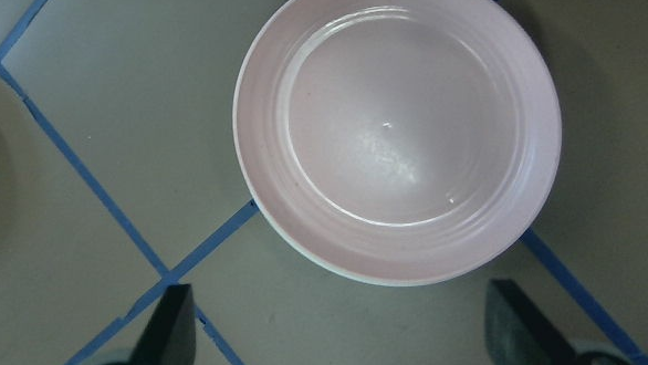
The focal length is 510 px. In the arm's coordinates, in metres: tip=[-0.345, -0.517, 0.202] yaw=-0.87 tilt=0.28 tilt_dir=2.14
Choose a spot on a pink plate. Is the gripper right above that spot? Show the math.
Pink plate: at (398, 127)
Going straight down, the gripper lands at: (398, 175)
Offset right in the image ~ 0.000 m
Offset up in the image ~ 0.033 m
Image right, in the arm's axes = (cos(yaw), sin(yaw)) = (cos(-0.87), sin(-0.87)) = (0.645, -0.764)
Image up, in the arm's axes = (-sin(yaw), cos(yaw)) = (0.764, 0.645)
Move = offset right * image right + offset up * image up = 0.000 * (0.645, -0.764) + 0.033 * (0.764, 0.645) = (0.025, 0.021) m
Target = tip + move = (-0.345, -0.517) + (0.025, 0.021) = (-0.320, -0.496) m
Length of the move = sqrt(0.025**2 + 0.021**2) = 0.033 m
Lined up (within 0.02 m)? 0.033 >= 0.02, so no
